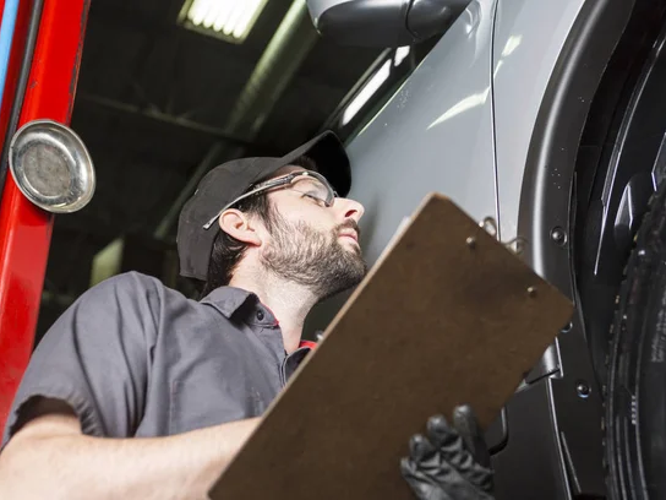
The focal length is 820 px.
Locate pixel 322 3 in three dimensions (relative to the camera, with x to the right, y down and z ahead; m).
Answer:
(-0.02, -0.50, 1.66)

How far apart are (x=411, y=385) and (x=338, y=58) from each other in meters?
1.67

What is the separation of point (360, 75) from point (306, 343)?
0.88m

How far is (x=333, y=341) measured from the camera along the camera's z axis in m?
0.89

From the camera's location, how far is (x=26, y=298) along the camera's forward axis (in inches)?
58.7

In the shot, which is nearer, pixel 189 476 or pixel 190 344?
pixel 189 476

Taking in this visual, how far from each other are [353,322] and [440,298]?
11cm

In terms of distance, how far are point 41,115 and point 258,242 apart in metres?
0.59

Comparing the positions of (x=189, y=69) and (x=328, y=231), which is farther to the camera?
(x=189, y=69)

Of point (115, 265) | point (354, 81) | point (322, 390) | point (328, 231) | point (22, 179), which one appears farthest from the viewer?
point (115, 265)

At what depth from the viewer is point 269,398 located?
1392mm

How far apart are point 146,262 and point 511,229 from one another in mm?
2252

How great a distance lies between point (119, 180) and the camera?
3105 millimetres

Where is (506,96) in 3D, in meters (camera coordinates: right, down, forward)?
(0.27, -0.24, 1.28)

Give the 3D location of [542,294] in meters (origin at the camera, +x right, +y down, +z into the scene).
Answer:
(0.24, 0.05, 0.94)

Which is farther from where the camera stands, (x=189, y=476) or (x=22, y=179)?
(x=22, y=179)

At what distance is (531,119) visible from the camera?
1217mm

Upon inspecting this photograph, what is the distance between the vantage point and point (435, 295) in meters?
0.92

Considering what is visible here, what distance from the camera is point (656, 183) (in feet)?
3.73

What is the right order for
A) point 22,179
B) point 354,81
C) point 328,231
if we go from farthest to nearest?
point 354,81
point 328,231
point 22,179

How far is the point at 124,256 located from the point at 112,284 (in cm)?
200

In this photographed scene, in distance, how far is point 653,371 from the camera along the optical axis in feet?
3.15

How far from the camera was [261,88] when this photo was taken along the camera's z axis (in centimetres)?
262
